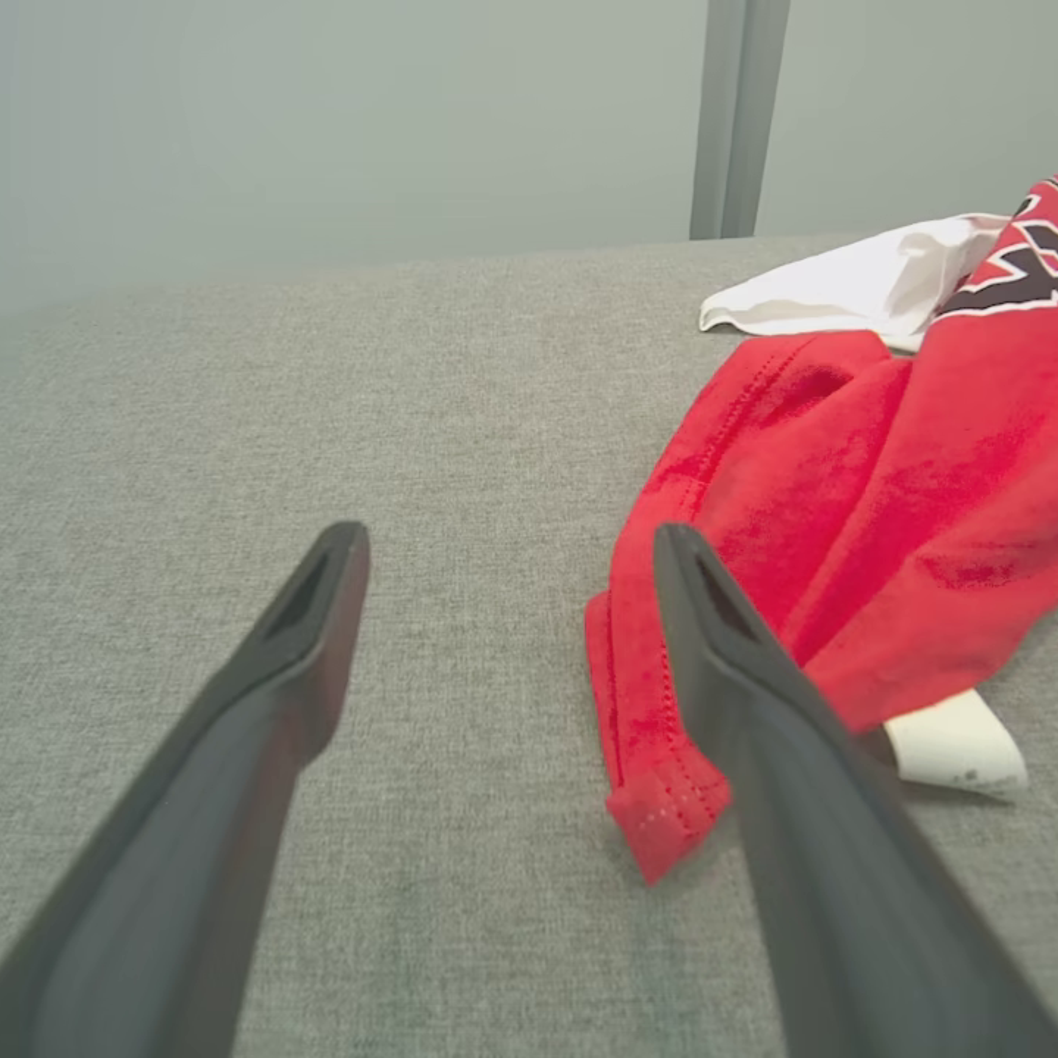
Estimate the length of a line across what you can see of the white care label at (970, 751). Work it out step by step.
Actual size ≈ 2.5 cm
Edge pixels: (902, 778), (1012, 736)
Apparent size = sqrt((1012 - 902)^2 + (778 - 736)^2) = 118 px
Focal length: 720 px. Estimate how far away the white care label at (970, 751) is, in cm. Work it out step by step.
Distance from the camera = focal length * actual size / apparent size = 720 * 2.5 / 118 = 15.3 cm
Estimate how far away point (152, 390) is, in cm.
31.3
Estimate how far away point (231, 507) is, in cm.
24.4
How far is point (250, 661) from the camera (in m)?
0.079
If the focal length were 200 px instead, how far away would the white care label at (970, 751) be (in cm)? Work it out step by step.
Distance from the camera = focal length * actual size / apparent size = 200 * 2.5 / 118 = 4.2 cm
